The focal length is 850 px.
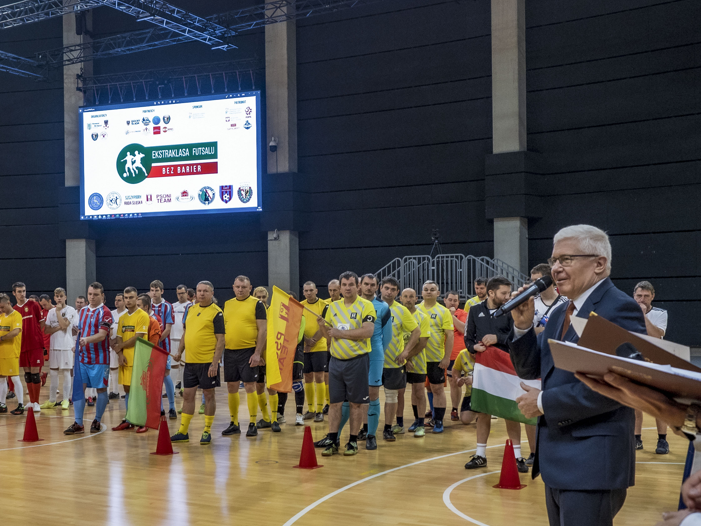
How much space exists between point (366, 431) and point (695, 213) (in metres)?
9.22

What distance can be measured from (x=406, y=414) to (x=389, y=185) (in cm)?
736

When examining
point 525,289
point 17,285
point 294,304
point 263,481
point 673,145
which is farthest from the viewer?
point 673,145

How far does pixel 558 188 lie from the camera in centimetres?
1741

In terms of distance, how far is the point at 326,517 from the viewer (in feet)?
20.0

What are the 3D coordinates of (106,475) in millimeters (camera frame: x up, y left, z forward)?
(-1956, 2241, 7551)

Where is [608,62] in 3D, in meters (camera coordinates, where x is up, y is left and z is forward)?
(3.78, -4.87, 17.04)

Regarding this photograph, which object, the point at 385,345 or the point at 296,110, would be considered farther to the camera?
the point at 296,110

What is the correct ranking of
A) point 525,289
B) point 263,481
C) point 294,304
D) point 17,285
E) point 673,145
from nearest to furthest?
point 525,289
point 263,481
point 294,304
point 17,285
point 673,145

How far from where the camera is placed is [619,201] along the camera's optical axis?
16877mm

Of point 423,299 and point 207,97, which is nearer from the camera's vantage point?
point 423,299

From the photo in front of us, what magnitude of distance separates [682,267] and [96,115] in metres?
12.8

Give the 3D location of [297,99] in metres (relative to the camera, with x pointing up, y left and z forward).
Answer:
(3.65, 1.24, 19.41)

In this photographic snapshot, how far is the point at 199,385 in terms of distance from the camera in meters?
10.1

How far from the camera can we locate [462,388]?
12723 mm

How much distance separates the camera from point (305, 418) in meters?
10.3

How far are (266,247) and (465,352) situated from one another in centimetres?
947

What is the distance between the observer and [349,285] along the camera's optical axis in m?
9.03

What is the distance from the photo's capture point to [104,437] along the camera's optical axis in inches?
389

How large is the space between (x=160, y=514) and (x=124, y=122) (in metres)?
14.5

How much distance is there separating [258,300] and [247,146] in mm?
8796

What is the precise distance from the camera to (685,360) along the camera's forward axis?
210 cm

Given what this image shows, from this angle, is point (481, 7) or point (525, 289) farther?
point (481, 7)
